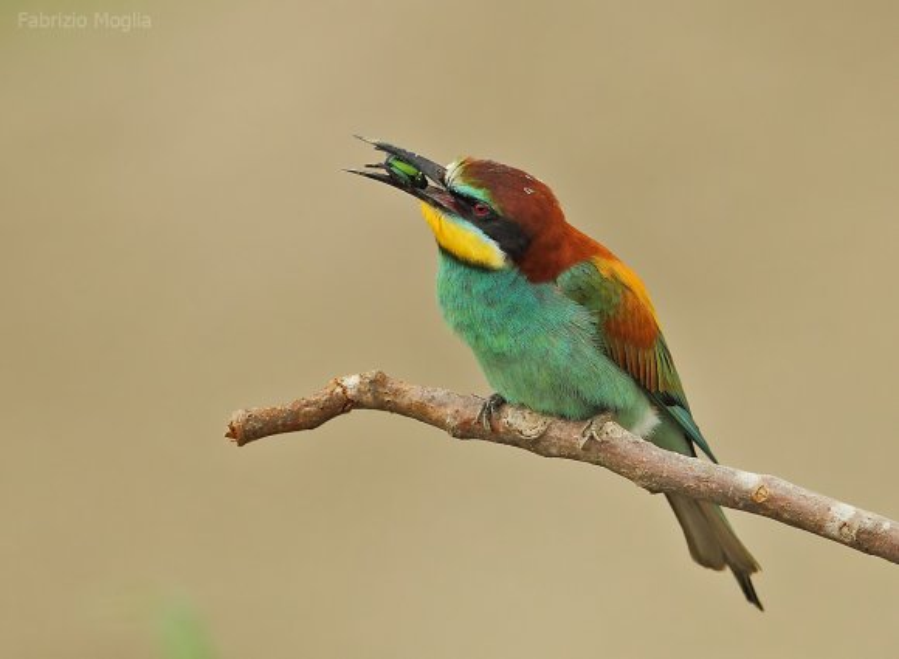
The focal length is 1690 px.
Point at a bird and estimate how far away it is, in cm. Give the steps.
Pixel: (557, 321)
Endpoints: (357, 135), (761, 610)
Span in the image = sqrt((761 - 357)**2 + (610 - 135)**2) = 624 px
Actual span ~ 23.5 cm
Depth = focal length * actual span / span in the image = 1690 * 23.5 / 624 = 63.6 cm
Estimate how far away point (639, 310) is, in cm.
66.4
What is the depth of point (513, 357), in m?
0.639
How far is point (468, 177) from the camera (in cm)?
60.8
